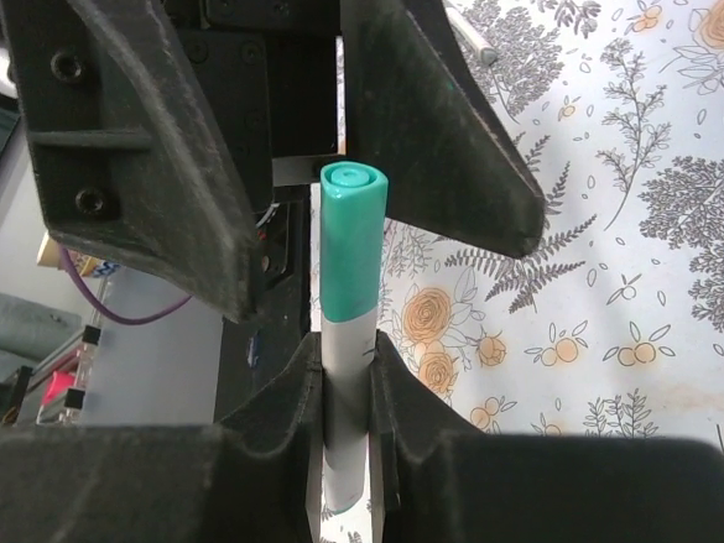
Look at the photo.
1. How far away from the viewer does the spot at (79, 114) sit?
Estimated at 111 mm.
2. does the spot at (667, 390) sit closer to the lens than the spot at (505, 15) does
Yes.
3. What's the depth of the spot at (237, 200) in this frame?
I'd estimate 71 mm.
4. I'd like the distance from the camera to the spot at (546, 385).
Roughly 253 mm from the viewpoint.
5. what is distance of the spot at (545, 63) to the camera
It's roughly 339 mm from the lens.
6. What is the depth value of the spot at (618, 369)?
Looks like 232 mm.
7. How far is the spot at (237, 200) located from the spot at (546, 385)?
Best guess: 226 mm.
